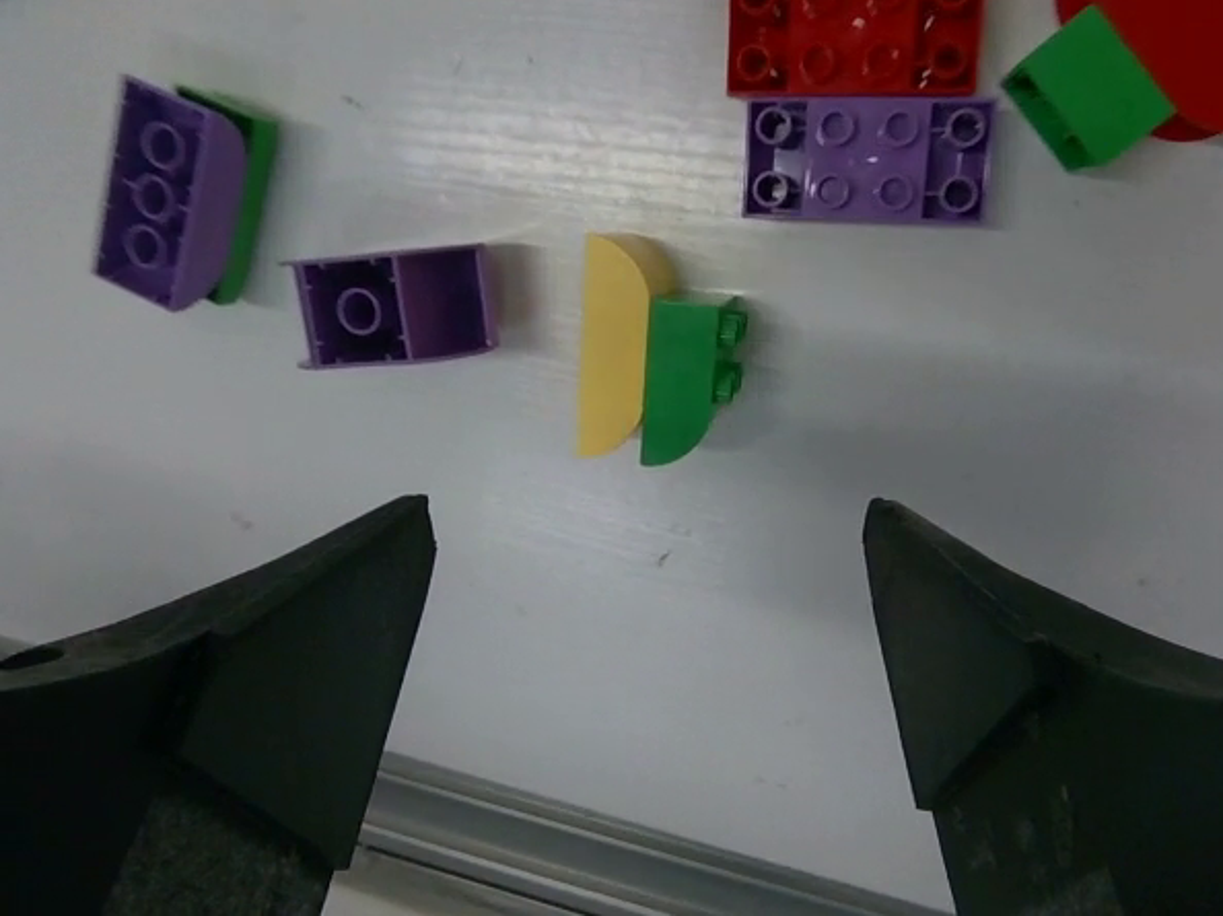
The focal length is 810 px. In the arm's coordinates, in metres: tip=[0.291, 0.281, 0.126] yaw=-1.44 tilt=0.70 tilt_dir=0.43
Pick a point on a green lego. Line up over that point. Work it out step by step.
Green lego: at (692, 371)
Where the gripper would land: (746, 406)
Error right in the image ≈ -0.009 m
Error up in the image ≈ 0.016 m
Image right, in the arm's axes = (cos(yaw), sin(yaw)) = (cos(-1.44), sin(-1.44)) = (0.130, -0.991)
Image up, in the arm's axes = (-sin(yaw), cos(yaw)) = (0.991, 0.130)
Move = error right × image right + error up × image up = -0.009 × (0.130, -0.991) + 0.016 × (0.991, 0.130) = (0.015, 0.011) m
Target = tip + move = (0.291, 0.281) + (0.015, 0.011) = (0.306, 0.292) m
Length of the move = √(0.015² + 0.011²) = 0.019 m
Lined up already (within 0.02 m)? 0.019 < 0.02, so yes
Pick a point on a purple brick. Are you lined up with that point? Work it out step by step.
Purple brick: at (408, 307)
Where the gripper would land: (746, 406)
Error right in the image ≈ -0.086 m
Error up in the image ≈ 0.034 m
Image right, in the arm's axes = (cos(yaw), sin(yaw)) = (cos(-1.44), sin(-1.44)) = (0.130, -0.991)
Image up, in the arm's axes = (-sin(yaw), cos(yaw)) = (0.991, 0.130)
Move = error right × image right + error up × image up = -0.086 × (0.130, -0.991) + 0.034 × (0.991, 0.130) = (0.023, 0.090) m
Target = tip + move = (0.291, 0.281) + (0.023, 0.090) = (0.314, 0.371) m
Length of the move = √(0.023² + 0.090²) = 0.093 m
Lined up (within 0.02 m)? 0.093 ≥ 0.02, so no
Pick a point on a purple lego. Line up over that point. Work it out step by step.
Purple lego: at (180, 155)
Where the gripper would land: (746, 406)
Error right in the image ≈ -0.163 m
Error up in the image ≈ 0.076 m
Image right, in the arm's axes = (cos(yaw), sin(yaw)) = (cos(-1.44), sin(-1.44)) = (0.130, -0.991)
Image up, in the arm's axes = (-sin(yaw), cos(yaw)) = (0.991, 0.130)
Move = error right × image right + error up × image up = -0.163 × (0.130, -0.991) + 0.076 × (0.991, 0.130) = (0.054, 0.171) m
Target = tip + move = (0.291, 0.281) + (0.054, 0.171) = (0.345, 0.452) m
Length of the move = √(0.054² + 0.171²) = 0.179 m
Lined up already (within 0.02 m)? 0.179 ≥ 0.02, so no
